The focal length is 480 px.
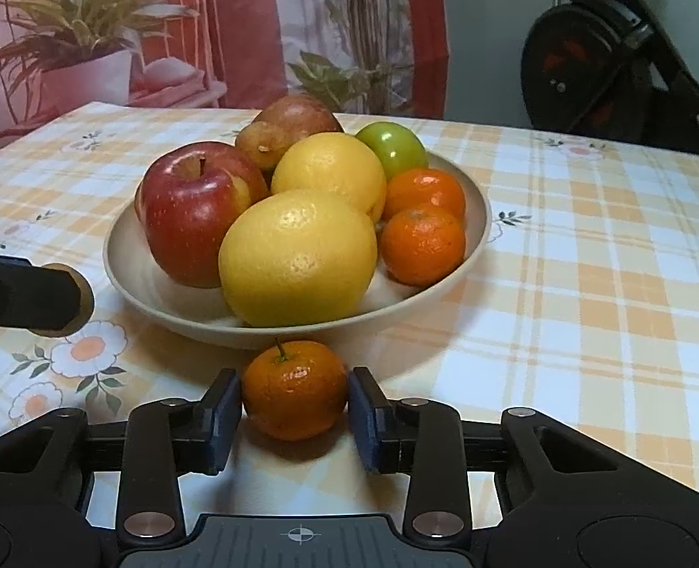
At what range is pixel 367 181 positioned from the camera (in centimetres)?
21.8

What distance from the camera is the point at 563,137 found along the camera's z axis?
15.10 inches

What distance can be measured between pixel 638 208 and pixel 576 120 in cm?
107.4

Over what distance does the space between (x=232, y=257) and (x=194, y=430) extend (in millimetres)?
93

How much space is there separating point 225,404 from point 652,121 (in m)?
1.240

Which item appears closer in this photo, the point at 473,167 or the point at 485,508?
the point at 485,508

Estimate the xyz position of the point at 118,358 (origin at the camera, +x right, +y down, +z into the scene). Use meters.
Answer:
(-0.101, 0.034, 0.197)

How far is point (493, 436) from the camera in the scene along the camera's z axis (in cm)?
9.1

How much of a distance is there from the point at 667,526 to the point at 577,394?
0.124 metres

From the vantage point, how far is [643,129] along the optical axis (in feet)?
3.316

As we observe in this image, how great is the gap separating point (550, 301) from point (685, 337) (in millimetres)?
70

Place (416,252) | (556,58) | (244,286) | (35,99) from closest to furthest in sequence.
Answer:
(244,286) < (416,252) < (35,99) < (556,58)

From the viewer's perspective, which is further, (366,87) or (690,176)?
(366,87)

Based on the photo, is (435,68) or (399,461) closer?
(399,461)

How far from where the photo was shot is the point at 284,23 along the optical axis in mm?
741

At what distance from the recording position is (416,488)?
70mm

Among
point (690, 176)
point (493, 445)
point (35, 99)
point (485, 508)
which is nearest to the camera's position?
point (493, 445)

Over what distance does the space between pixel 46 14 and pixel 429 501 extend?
74.2 centimetres

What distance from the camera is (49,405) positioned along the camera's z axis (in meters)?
0.174

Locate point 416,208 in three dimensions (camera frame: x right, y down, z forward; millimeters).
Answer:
(30, -33, 216)

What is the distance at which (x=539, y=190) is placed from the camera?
29.9 centimetres

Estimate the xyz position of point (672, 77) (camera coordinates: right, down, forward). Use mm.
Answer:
(748, -449, 861)

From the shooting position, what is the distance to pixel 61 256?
26.6cm
